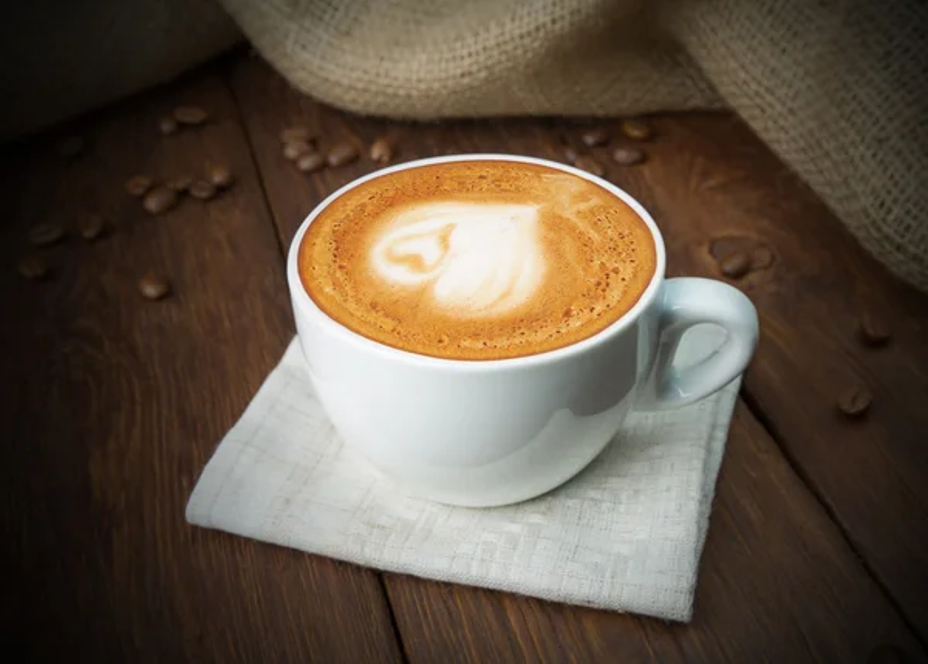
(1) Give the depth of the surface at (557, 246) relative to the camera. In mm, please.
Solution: 378 mm
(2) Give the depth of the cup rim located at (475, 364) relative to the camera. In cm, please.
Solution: 34.1 cm
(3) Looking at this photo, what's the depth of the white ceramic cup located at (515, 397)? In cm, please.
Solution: 34.7 cm
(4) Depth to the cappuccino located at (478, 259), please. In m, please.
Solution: 0.373 m
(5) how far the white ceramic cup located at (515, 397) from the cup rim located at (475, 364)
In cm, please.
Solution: 1.4 cm
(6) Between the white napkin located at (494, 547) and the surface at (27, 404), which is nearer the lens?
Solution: The white napkin located at (494, 547)
